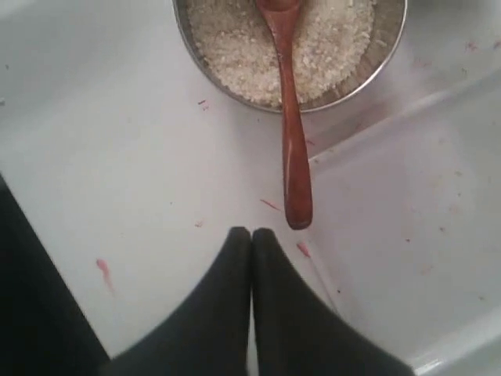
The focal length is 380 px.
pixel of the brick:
brick not found
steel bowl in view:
yes
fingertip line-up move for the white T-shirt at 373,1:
not in view
